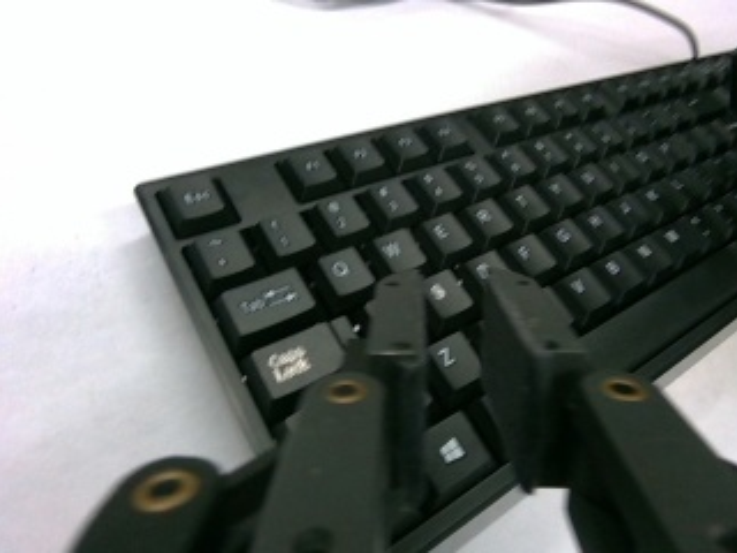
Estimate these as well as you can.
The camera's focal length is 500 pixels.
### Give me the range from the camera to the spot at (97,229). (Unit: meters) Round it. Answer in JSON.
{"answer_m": 0.16}

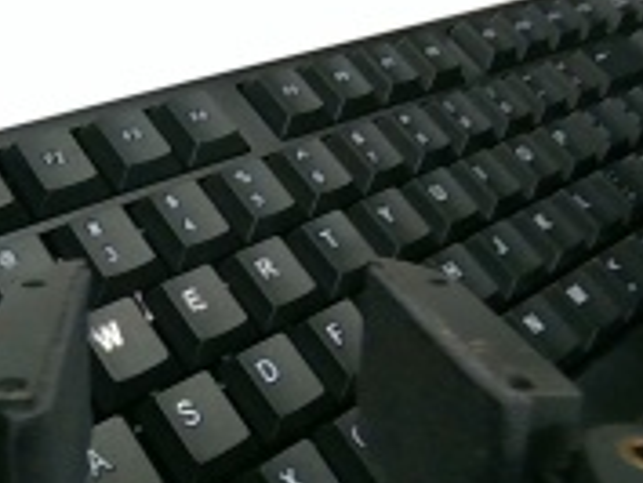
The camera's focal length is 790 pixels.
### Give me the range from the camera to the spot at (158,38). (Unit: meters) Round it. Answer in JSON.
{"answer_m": 0.22}

